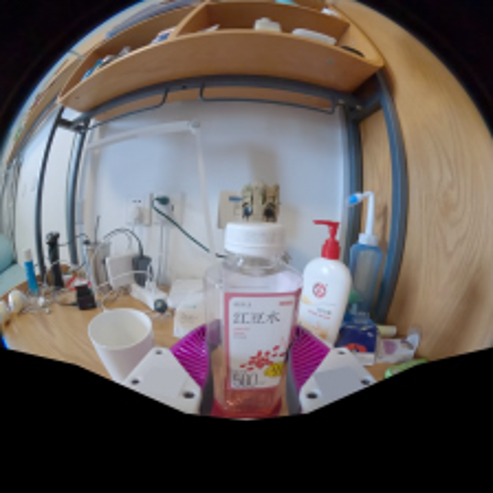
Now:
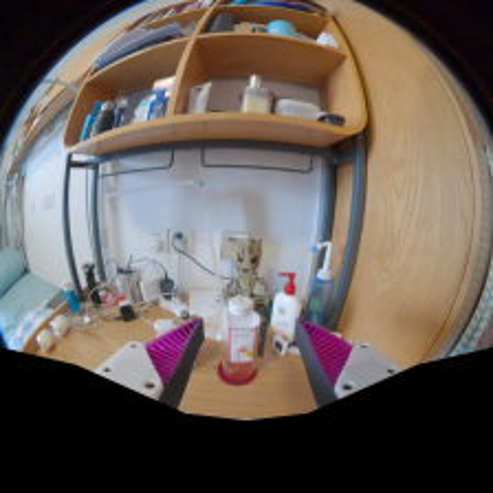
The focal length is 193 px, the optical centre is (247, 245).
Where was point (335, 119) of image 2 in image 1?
[354, 52]
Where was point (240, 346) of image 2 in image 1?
[255, 351]
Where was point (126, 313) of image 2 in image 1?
[83, 298]
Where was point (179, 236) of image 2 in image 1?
[164, 201]
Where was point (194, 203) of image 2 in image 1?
[187, 159]
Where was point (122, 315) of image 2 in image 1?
[78, 301]
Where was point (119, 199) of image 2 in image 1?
[102, 163]
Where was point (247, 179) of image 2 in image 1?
[255, 131]
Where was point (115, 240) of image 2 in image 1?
[91, 214]
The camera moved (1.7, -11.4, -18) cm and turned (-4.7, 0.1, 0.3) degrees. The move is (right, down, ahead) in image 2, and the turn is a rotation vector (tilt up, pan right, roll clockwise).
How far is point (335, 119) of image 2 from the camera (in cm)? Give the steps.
Match in image 1: (354, 52)
Lens distortion: too large to triangulate
Depth by eye ~ 28.9 cm
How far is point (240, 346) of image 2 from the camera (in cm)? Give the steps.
Match in image 1: (255, 351)
Lens distortion: too large to triangulate
Depth by eye ~ 30.5 cm
